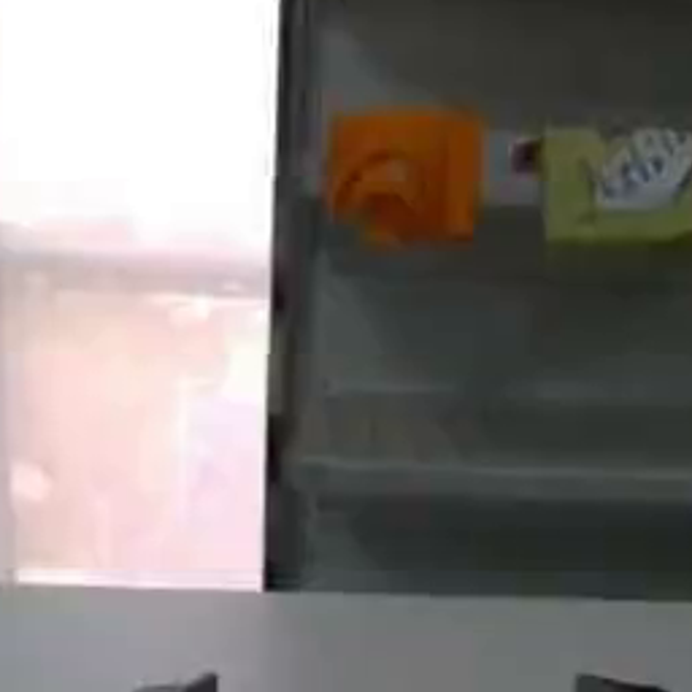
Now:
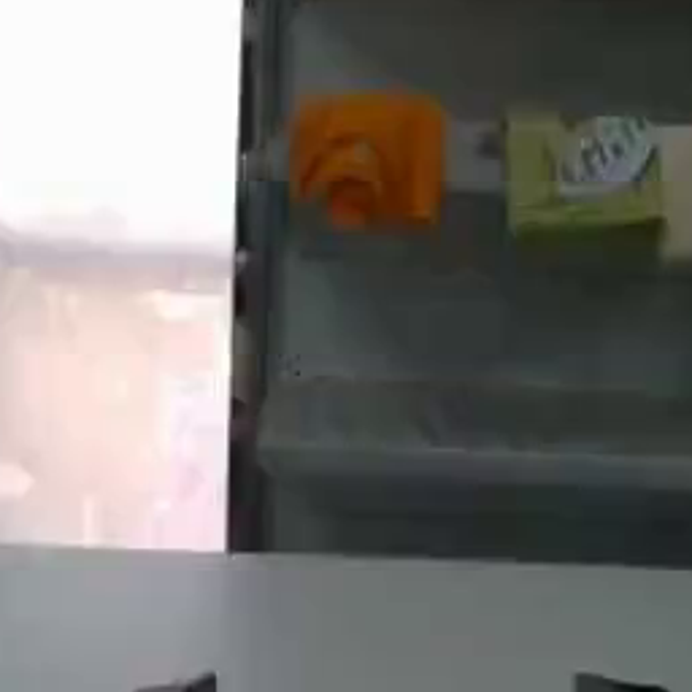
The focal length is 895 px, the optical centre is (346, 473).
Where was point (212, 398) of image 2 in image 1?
[246, 418]
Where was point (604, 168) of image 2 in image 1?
[644, 182]
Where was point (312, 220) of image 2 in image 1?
[346, 237]
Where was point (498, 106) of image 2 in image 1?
[534, 116]
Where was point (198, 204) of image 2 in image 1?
[228, 216]
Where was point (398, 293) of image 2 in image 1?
[429, 306]
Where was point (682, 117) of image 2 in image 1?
out of view
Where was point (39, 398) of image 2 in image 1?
[65, 414]
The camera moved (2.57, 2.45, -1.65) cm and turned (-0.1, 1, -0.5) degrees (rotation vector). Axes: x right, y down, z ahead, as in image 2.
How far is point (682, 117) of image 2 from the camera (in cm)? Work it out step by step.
In image 1: out of view, so can't triangulate
Depth ≈ 144.9 cm
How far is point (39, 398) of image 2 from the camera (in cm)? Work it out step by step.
In image 1: (65, 414)
Lens distortion: small
With the camera's turn undone = (65, 414) rotated by (0.1, -1, 0.5) degrees = (48, 410)
Shift in y = 410 - 398 = 12 px
Pixels from centre = 410 - 473 = -63 px
Depth = (focal length · move down - pixels from centre · move ahead) / shift = (895 · 2.45 - (-63) · (-1.65)) / 12 = (2192.75 - 103.95) / 12 = 2088.8 / 12 = 174.1 cm
